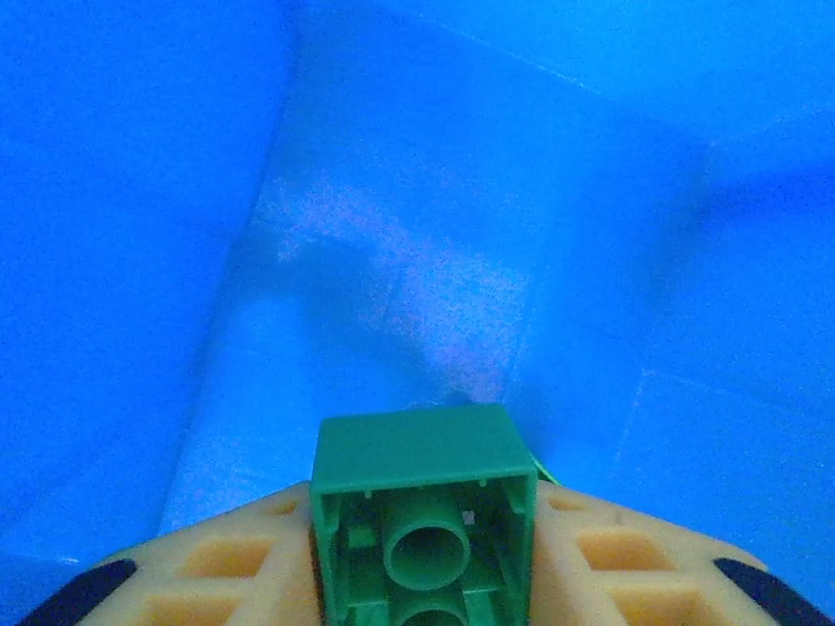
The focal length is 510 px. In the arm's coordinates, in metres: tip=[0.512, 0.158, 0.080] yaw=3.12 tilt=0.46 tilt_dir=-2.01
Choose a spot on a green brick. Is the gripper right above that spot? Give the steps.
Green brick: pixel (424, 501)
Spot straight below the gripper: (425, 506)
Error right in the image ≈ -0.003 m
Error up in the image ≈ 0.008 m
Image right, in the arm's axes = (cos(yaw), sin(yaw)) = (cos(3.12), sin(3.12)) = (-1.000, 0.022)
Image up, in the arm's axes = (-sin(yaw), cos(yaw)) = (-0.022, -1.000)
Move = error right · image right + error up · image up = -0.003 · (-1.000, 0.022) + 0.008 · (-0.022, -1.000) = (0.003, -0.008) m
Target = tip + move = (0.512, 0.158) + (0.003, -0.008) = (0.515, 0.150) m
Length of the move = √(0.003² + (-0.008)²) = 0.009 m
Lined up (within 0.02 m)? 0.009 < 0.02, so yes
